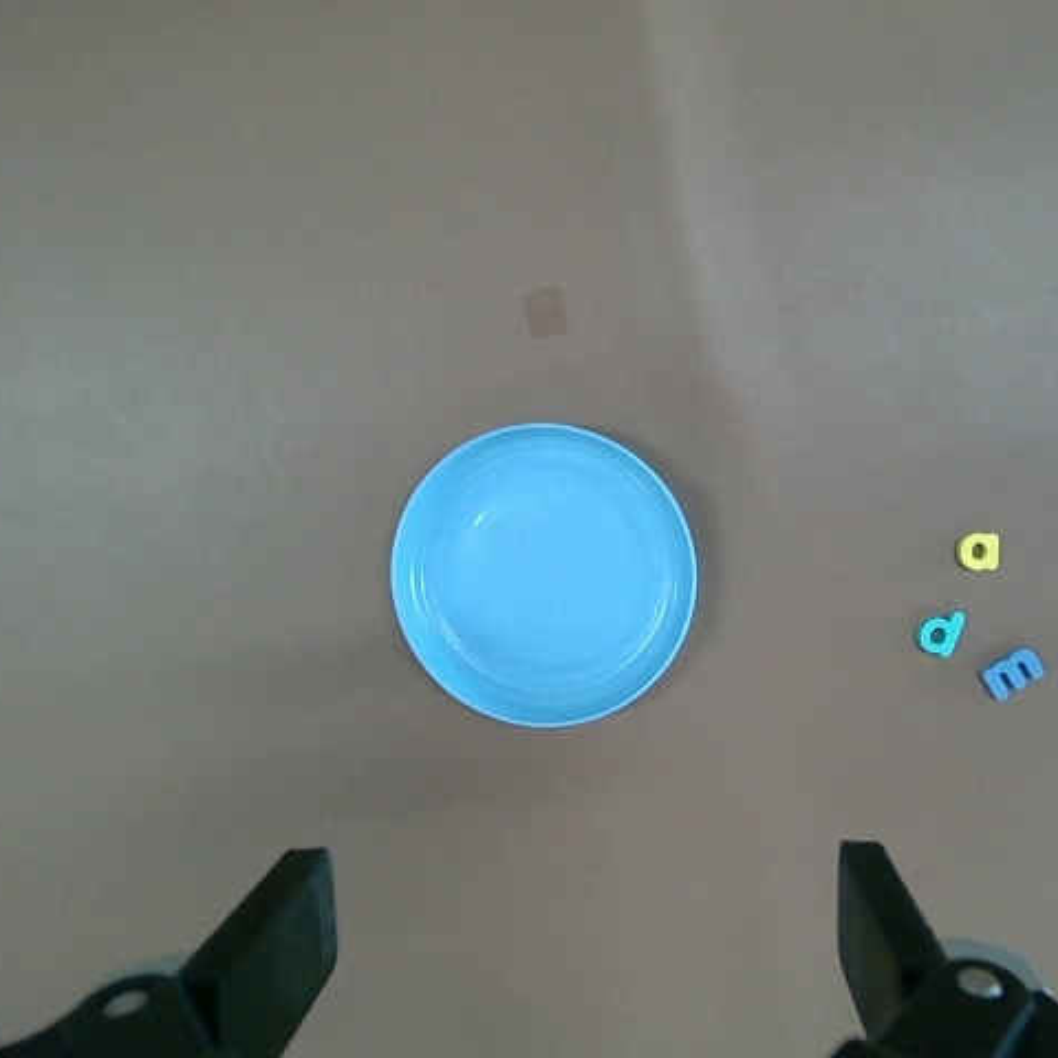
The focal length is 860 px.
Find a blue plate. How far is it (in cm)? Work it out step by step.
Location: (541, 552)
Edges: (391, 575), (695, 575)
Size in pixels = 695 - 391 = 304 px
Real size ~ 19.8 cm
Depth = focal length * real size / size in pixels = 860 * 19.8 / 304 = 56.0 cm
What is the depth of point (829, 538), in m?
0.570
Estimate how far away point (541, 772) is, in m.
0.591
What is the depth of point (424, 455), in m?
0.571
